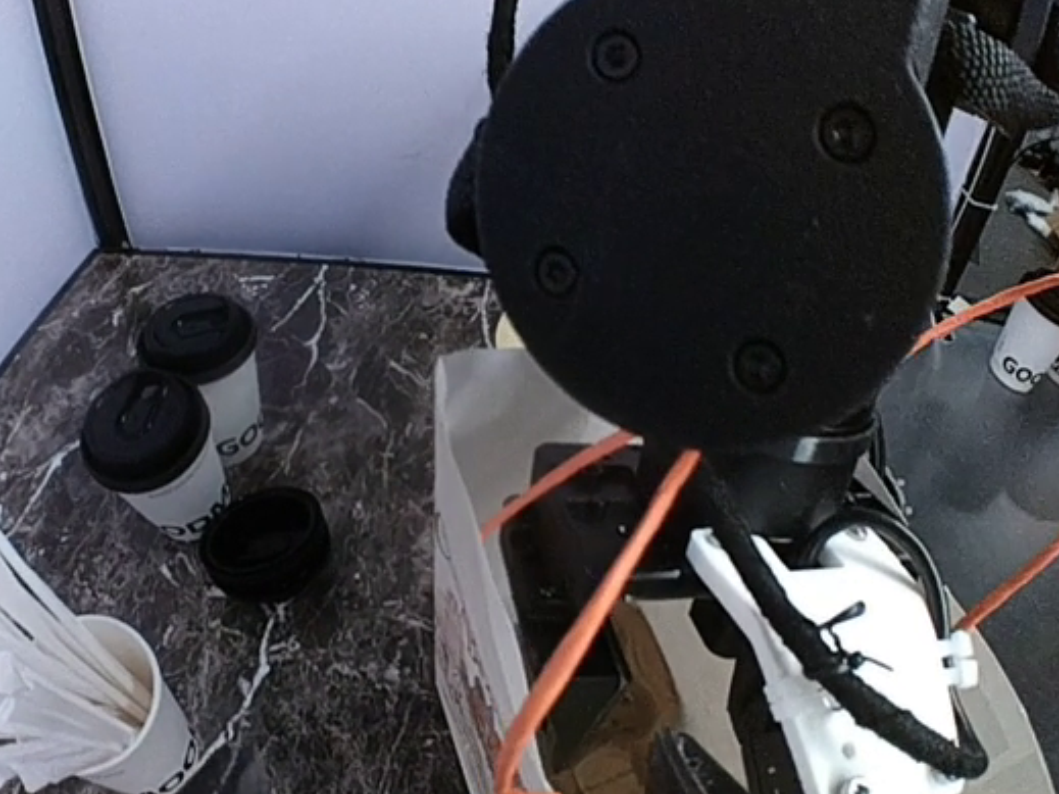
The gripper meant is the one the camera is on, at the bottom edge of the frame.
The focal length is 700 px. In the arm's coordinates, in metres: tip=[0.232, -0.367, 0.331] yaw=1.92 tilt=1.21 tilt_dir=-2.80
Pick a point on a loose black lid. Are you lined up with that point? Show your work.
Loose black lid: pixel (268, 541)
Going straight down, the gripper lands: below the image
Error right in the image ~ -0.124 m
Error up in the image ~ 0.240 m
Image right, in the arm's axes = (cos(yaw), sin(yaw)) = (cos(1.92), sin(1.92)) = (-0.342, 0.940)
Image up, in the arm's axes = (-sin(yaw), cos(yaw)) = (-0.940, -0.342)
Move = error right * image right + error up * image up = -0.124 * (-0.342, 0.940) + 0.240 * (-0.940, -0.342) = (-0.183, -0.199) m
Goal = tip + move = (0.232, -0.367) + (-0.183, -0.199) = (0.049, -0.566) m
Distance to move = sqrt((-0.183)**2 + (-0.199)**2) = 0.270 m
Lined up (within 0.02 m)? 0.270 >= 0.02, so no
